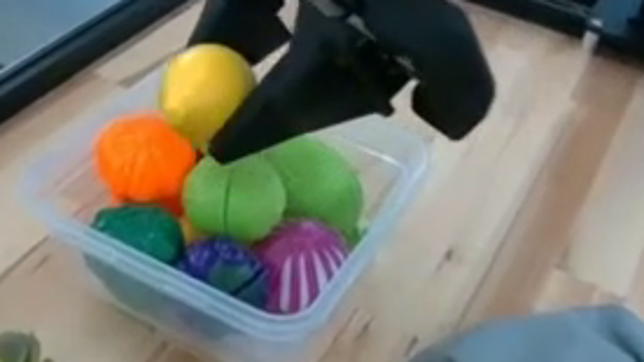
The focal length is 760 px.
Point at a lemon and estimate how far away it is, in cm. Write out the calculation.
Position in the image: (206, 94)
Opposite edges: (170, 123), (233, 51)
Size in pixels = √((233 - 170)² + (123 - 51)²) = 96 px
Actual size ≈ 4.2 cm
Distance from the camera = focal length · actual size / size in pixels = 760 · 4.2 / 96 = 33.2 cm
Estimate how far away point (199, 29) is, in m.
0.350
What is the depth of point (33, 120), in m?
0.511
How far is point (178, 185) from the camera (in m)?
0.390
